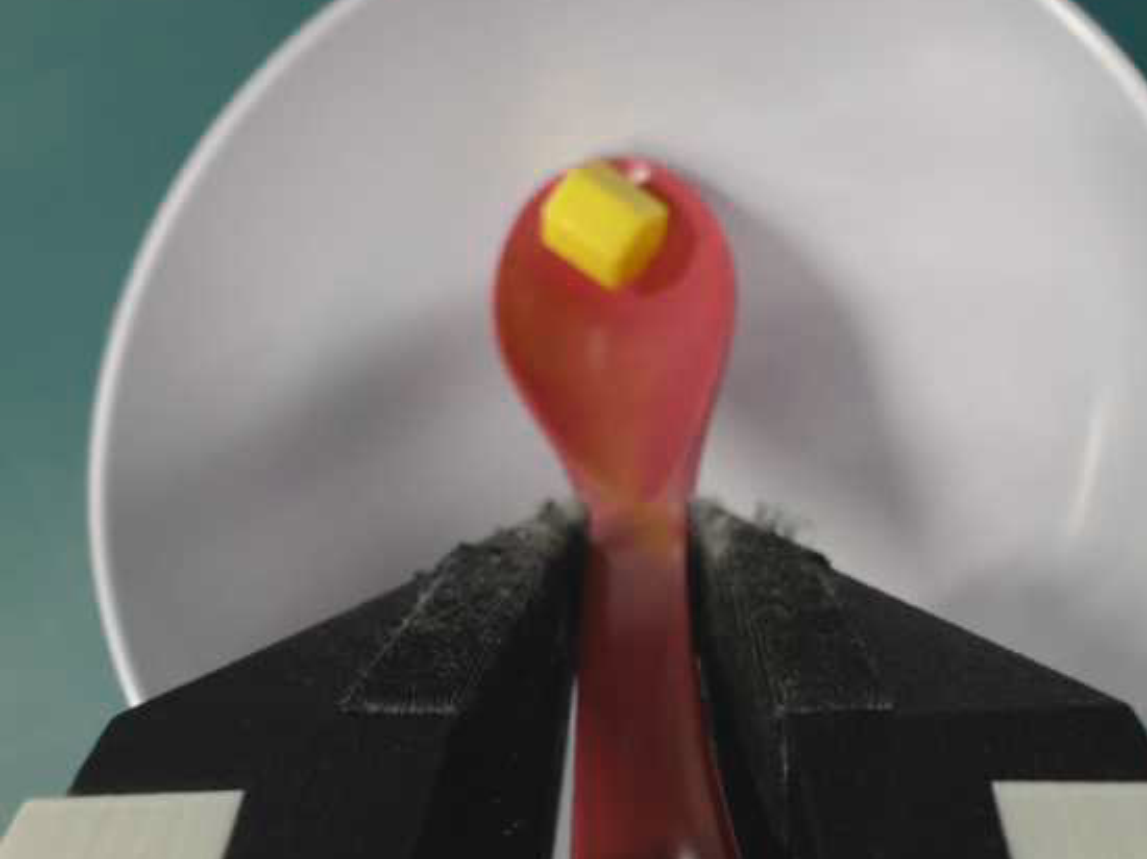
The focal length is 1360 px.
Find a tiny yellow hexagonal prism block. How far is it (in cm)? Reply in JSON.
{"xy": [605, 224], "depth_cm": 20.1}
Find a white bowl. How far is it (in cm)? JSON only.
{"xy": [952, 282], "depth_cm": 20.9}
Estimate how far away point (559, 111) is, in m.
0.222
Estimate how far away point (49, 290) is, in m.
0.281
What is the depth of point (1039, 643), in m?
0.177
